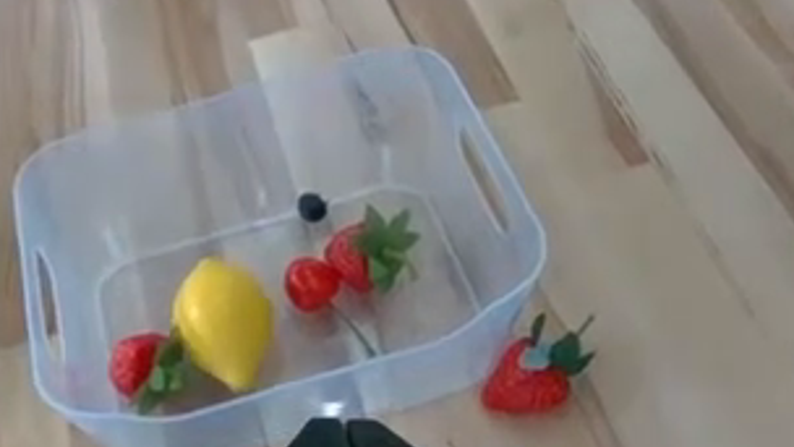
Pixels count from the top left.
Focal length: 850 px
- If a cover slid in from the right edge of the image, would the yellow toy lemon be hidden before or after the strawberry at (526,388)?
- after
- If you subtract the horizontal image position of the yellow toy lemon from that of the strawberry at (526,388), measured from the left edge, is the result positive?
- yes
